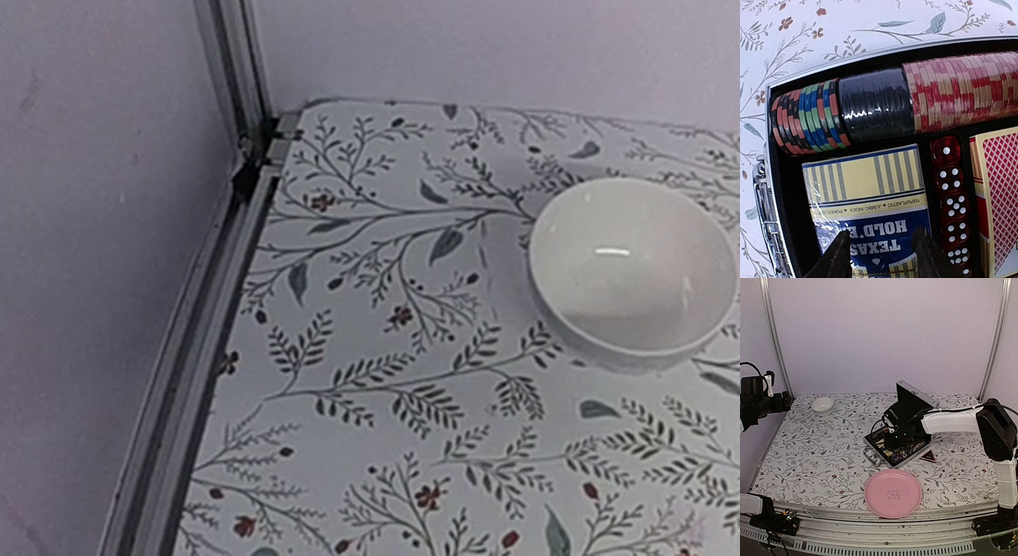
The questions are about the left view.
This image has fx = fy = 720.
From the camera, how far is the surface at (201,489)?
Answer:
The distance between the lens and the surface at (201,489) is 375 mm.
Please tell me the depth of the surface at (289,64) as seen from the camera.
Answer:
Relative to the camera, the surface at (289,64) sits at a depth of 538 mm.
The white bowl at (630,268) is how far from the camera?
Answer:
The estimated depth of the white bowl at (630,268) from the camera is 404 mm.
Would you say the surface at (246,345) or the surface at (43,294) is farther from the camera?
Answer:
Between the surface at (246,345) and the surface at (43,294), the more distant from the lens is the surface at (246,345).
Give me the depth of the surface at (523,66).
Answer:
The range from the camera to the surface at (523,66) is 504 mm.
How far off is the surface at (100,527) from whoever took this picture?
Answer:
Seen from the camera, the surface at (100,527) lies at a depth of 394 mm.
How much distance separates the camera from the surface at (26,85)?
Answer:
The depth of the surface at (26,85) is 306 mm.
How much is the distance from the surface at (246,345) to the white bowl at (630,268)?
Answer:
The actual distance between the surface at (246,345) and the white bowl at (630,268) is close to 232 mm.
